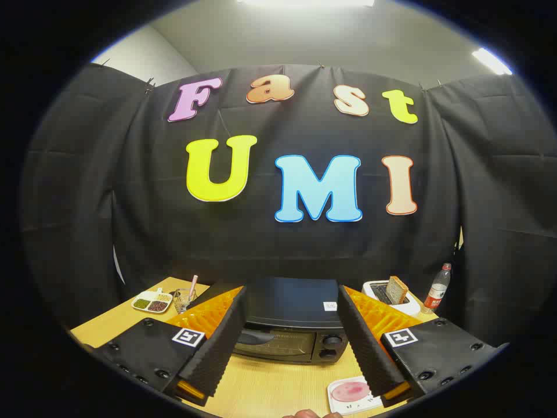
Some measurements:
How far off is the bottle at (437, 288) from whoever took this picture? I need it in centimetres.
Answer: approx. 39.6 centimetres
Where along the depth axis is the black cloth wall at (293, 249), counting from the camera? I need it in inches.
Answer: approx. 27.7 inches
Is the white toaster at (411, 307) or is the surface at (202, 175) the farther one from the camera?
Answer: the surface at (202, 175)
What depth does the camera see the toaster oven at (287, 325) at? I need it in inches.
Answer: approx. 10.3 inches
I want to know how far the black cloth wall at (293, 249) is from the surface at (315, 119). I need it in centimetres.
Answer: approx. 63.8 centimetres
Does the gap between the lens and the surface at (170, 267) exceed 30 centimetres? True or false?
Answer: true
